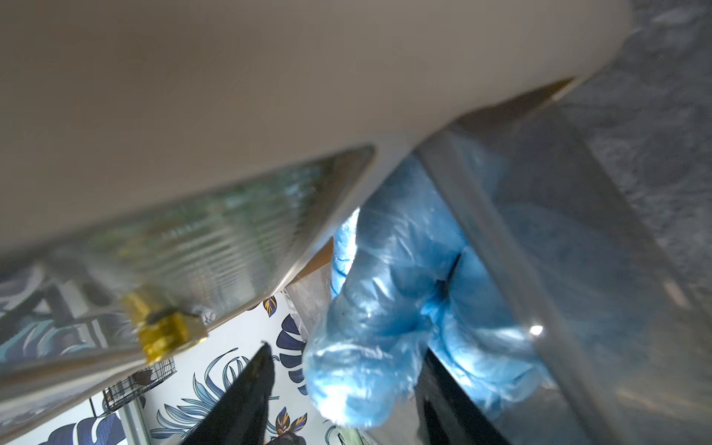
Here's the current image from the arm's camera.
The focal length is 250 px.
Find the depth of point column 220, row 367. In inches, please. 25.2in
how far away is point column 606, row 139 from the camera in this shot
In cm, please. 8.0cm
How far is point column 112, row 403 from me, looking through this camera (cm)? 52.7cm
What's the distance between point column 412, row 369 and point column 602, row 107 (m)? 0.099m
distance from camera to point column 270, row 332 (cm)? 70.4cm
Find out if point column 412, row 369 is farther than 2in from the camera Yes
